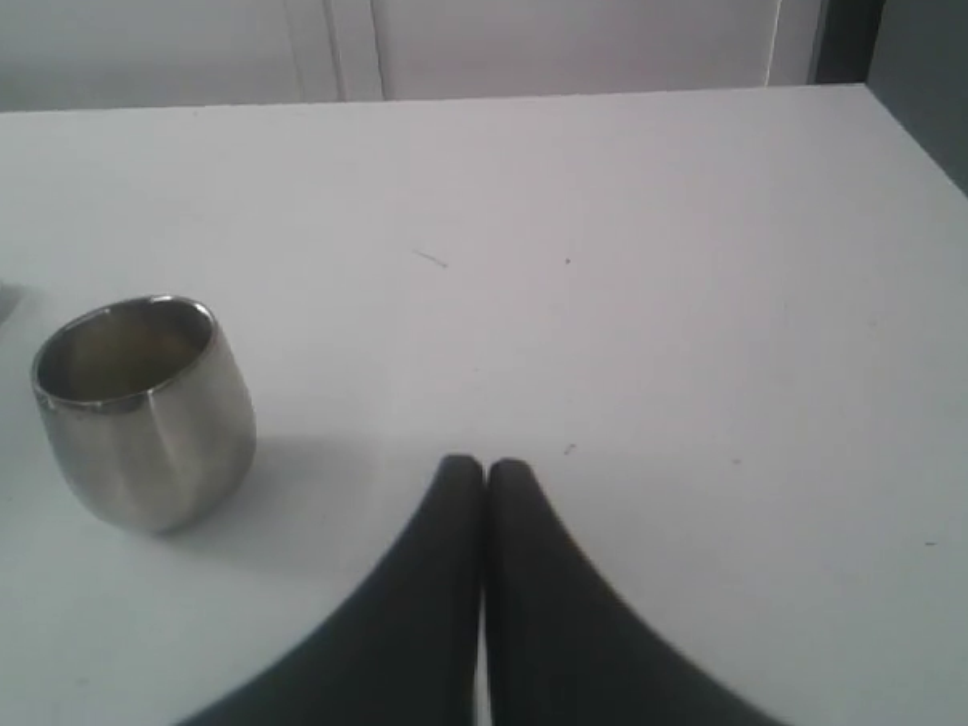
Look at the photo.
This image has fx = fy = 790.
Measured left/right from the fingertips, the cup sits 0.12 m left.
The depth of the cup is 0.29 m.
